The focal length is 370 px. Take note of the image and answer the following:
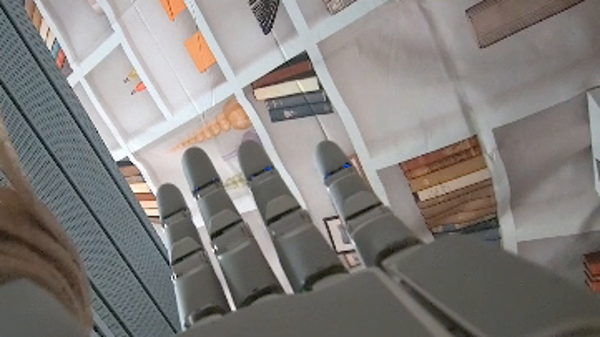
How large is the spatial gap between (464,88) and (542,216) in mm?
222

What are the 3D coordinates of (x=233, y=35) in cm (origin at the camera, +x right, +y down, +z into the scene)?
(-11.1, -19.6, 60.6)

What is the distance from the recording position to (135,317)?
1.497 meters

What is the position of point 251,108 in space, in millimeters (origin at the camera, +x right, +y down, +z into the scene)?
(-88, -95, 652)

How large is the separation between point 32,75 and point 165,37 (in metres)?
1.082

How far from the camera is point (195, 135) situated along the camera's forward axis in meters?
0.700

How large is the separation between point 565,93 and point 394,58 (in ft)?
0.662

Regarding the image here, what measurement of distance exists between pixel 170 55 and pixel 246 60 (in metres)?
0.145

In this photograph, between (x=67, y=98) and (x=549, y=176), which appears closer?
(x=549, y=176)

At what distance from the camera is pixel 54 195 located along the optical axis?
1.289 metres

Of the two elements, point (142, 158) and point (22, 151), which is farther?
point (22, 151)

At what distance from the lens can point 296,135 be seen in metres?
0.653

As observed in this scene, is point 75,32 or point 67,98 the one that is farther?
point 67,98

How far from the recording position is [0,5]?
1.253m

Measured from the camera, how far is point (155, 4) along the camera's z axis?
0.608m

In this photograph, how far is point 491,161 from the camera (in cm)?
61.3

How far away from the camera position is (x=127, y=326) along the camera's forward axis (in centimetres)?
144.4

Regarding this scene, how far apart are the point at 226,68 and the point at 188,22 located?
0.308ft

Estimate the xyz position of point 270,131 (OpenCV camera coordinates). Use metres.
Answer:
(-0.057, -0.058, 0.661)

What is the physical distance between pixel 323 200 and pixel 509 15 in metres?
0.337

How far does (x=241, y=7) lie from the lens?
58.6 centimetres

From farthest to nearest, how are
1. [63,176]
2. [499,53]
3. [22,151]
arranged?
[63,176]
[22,151]
[499,53]

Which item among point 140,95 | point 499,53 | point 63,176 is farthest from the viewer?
point 63,176
